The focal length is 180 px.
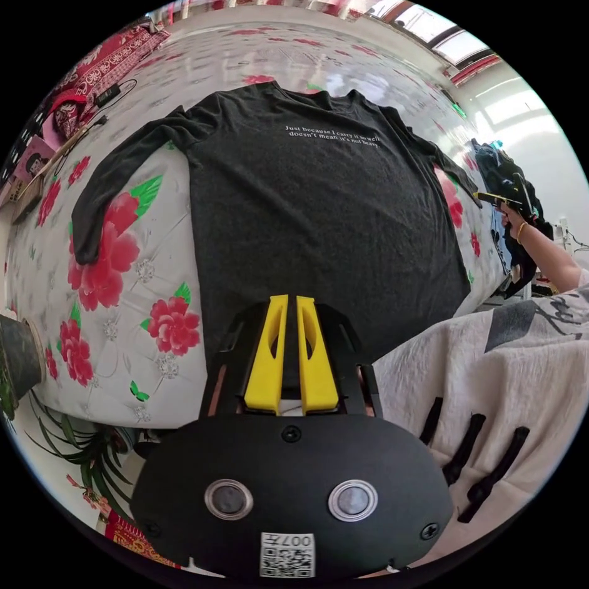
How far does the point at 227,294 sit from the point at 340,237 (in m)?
0.189

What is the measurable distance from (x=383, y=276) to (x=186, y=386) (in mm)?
363

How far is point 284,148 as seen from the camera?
0.243 metres

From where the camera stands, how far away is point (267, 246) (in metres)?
0.239

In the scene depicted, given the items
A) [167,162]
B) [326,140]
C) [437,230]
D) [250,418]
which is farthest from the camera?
[437,230]

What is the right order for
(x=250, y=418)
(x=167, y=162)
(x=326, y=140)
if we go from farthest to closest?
1. (x=326, y=140)
2. (x=167, y=162)
3. (x=250, y=418)

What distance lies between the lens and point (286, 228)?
0.244m

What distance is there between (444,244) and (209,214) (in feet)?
1.638

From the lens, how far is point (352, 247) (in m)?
0.267

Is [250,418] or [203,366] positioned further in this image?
[203,366]

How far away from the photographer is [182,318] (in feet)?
0.711

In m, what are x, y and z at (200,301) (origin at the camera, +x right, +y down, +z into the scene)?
(-0.131, 0.010, 0.223)

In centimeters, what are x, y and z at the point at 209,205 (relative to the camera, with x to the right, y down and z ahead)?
(-12.4, -13.0, 22.0)

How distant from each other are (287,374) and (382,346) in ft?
0.561

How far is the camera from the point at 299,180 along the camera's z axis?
0.249 metres

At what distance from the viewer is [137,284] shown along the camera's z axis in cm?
20.0

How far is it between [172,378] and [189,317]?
0.099 m

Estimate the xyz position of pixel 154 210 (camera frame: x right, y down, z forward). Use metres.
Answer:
(-0.219, -0.132, 0.202)

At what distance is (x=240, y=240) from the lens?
231mm

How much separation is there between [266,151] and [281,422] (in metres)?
0.342

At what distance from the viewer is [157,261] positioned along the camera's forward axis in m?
0.208

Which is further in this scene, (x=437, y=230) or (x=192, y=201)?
(x=437, y=230)
